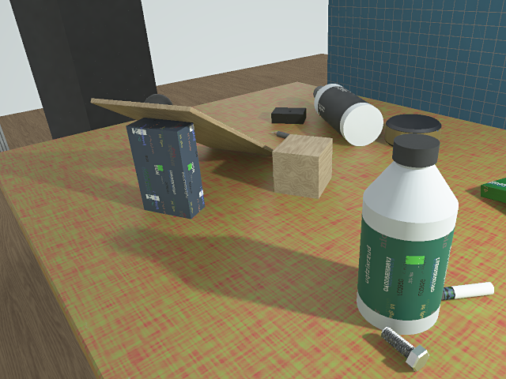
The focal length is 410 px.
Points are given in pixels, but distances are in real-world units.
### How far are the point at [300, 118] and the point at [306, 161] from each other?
0.287 meters

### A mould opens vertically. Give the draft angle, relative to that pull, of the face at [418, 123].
90 deg

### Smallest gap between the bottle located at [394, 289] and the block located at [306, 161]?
0.161 meters

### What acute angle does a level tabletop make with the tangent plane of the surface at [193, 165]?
90 deg

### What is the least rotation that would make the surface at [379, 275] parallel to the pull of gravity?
0 deg

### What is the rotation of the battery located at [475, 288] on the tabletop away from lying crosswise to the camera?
4 deg

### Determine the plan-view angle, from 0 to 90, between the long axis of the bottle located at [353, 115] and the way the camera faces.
8 deg

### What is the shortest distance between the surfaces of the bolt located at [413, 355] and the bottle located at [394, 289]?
0.004 meters

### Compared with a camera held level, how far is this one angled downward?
27 deg

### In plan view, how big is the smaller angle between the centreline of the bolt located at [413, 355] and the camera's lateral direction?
59 deg

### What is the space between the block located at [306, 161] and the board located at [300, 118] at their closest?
0.210 meters

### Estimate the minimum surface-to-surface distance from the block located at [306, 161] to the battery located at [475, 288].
0.198 meters

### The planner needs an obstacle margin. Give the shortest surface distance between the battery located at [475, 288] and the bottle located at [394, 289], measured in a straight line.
0.004 meters

